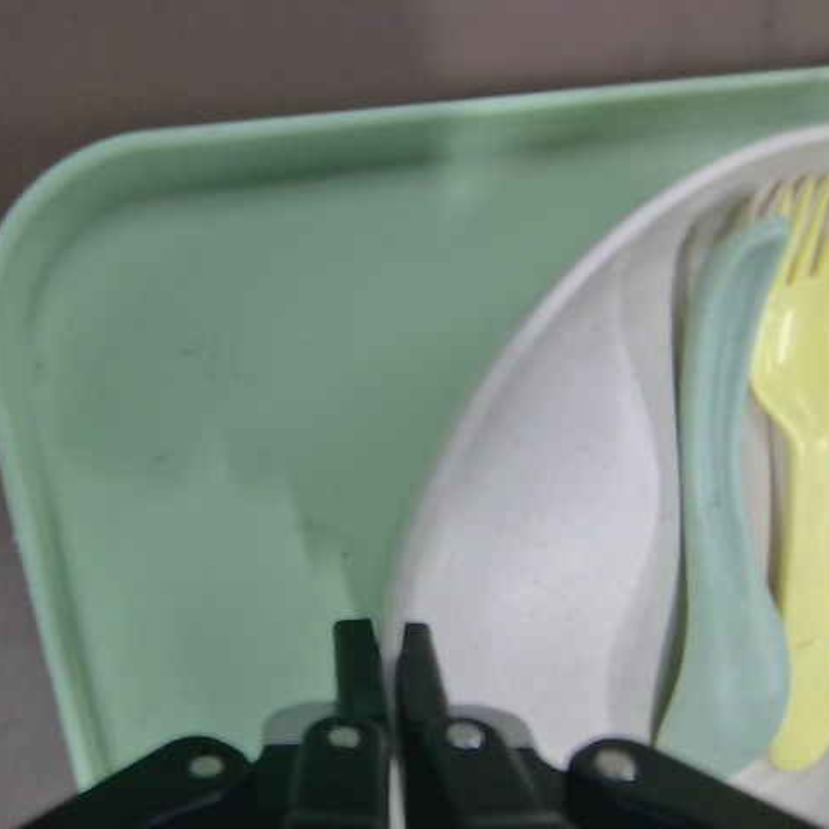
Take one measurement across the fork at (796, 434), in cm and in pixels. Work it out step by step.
Real span ≈ 15.1 cm
Edges: (786, 769), (804, 179)
Span in pixels = √((804 − 786)² + (769 − 179)²) = 590 px
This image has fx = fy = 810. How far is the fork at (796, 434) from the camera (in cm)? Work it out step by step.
Depth = focal length × real span ÷ span in pixels = 810 × 15.1 ÷ 590 = 20.7 cm
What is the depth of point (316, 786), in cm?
9.8
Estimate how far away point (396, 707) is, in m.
0.128
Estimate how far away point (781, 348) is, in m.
0.194
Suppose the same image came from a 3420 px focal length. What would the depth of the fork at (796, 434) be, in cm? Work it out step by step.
Depth = focal length × real span ÷ span in pixels = 3420 × 15.1 ÷ 590 = 87.5 cm
